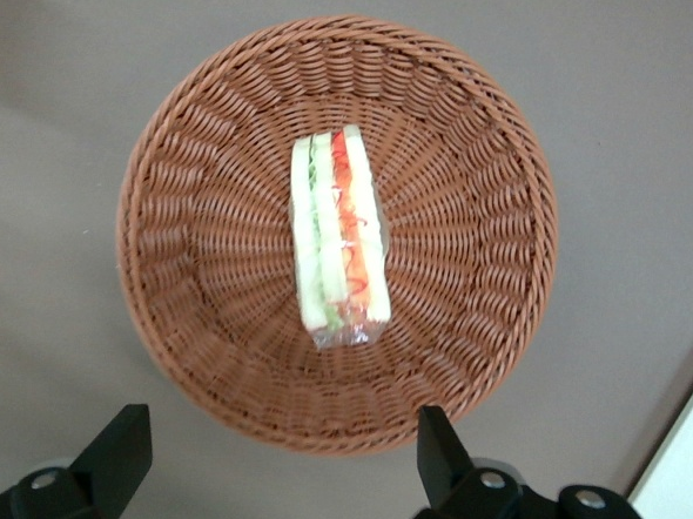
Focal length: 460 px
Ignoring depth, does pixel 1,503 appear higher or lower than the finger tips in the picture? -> Lower
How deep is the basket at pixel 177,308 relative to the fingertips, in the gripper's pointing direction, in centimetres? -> 16.7
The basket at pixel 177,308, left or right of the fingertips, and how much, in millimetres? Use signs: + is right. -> -91
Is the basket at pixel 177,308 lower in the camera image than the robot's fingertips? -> No
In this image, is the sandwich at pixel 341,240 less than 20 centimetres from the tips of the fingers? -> Yes
